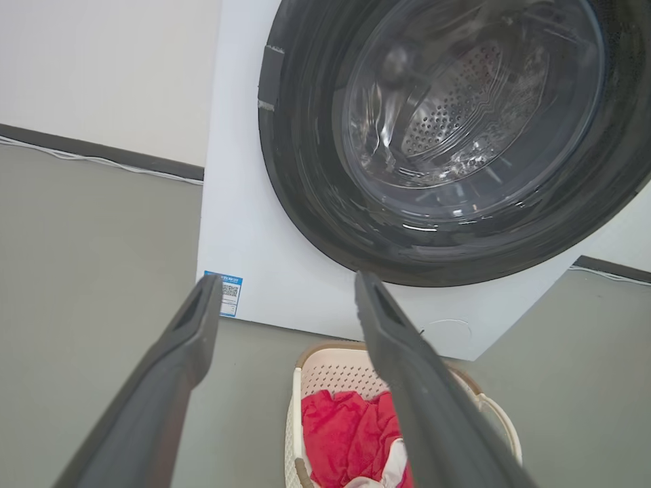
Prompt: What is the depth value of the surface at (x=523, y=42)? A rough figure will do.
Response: The depth is 0.39 m.

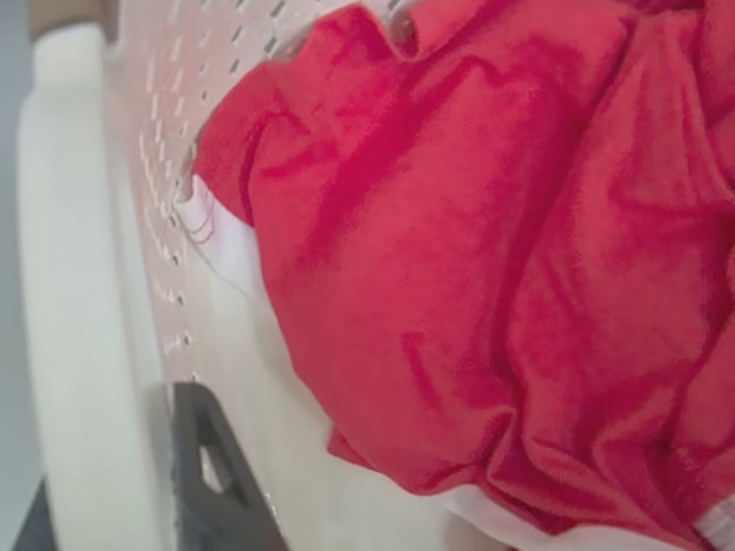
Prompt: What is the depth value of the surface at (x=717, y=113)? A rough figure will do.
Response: The depth is 0.20 m.

